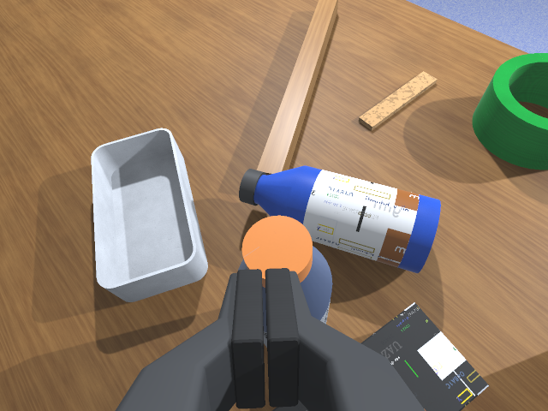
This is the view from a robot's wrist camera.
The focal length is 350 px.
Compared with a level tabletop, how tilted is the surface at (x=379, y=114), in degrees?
Roughly 1 degree.

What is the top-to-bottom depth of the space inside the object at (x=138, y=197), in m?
Roughly 0.034 m.

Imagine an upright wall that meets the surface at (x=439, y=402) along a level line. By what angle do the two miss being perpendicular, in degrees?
Roughly 0 degrees.

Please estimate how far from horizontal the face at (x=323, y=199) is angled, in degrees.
Roughly 20 degrees.

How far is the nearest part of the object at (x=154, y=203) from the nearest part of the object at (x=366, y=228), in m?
Roughly 0.043 m.

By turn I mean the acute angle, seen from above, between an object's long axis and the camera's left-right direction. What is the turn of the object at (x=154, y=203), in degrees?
Roughly 73 degrees.

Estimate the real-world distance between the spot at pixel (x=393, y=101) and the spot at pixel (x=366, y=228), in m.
Roughly 0.188 m.

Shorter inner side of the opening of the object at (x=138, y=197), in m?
Roughly 0.073 m.

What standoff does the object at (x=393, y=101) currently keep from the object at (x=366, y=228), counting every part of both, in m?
Roughly 0.094 m.

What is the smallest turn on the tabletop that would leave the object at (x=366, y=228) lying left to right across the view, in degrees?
Roughly 21 degrees.

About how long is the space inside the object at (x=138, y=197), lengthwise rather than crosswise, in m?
Roughly 0.144 m.

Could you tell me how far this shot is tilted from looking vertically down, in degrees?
Roughly 31 degrees.

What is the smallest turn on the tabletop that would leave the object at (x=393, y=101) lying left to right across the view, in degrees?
Roughly 39 degrees.

